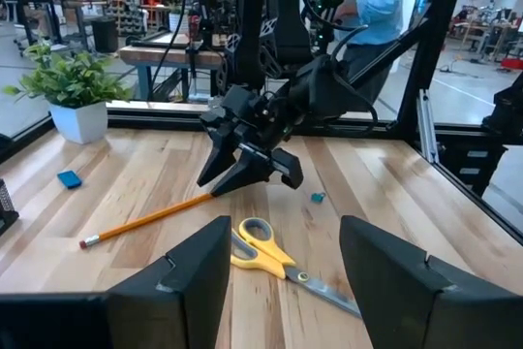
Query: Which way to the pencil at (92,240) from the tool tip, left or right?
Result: left
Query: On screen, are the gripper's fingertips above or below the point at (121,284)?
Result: Above.
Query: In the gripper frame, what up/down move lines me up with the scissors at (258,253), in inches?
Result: down by 5.3
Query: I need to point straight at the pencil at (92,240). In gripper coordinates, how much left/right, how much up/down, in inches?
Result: left by 7.7, down by 4.9
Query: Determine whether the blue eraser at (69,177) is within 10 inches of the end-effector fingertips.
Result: No.
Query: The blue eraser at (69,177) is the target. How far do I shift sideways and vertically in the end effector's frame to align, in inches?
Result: left by 11.3, down by 3.8
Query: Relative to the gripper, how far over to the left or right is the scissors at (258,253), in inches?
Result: left by 0.7
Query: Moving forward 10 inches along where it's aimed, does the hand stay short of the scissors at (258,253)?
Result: No.
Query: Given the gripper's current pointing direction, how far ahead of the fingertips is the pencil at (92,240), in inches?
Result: 7.8
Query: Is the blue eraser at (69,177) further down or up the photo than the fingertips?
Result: Up.
